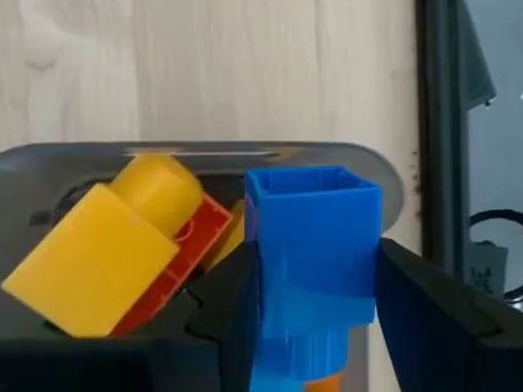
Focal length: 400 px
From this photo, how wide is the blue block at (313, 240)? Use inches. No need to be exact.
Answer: Somewhere near 1 in.
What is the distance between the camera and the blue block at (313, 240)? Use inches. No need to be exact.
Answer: Estimated at 4 in.
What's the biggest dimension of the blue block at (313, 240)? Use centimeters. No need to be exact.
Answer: I'd say 5 cm.
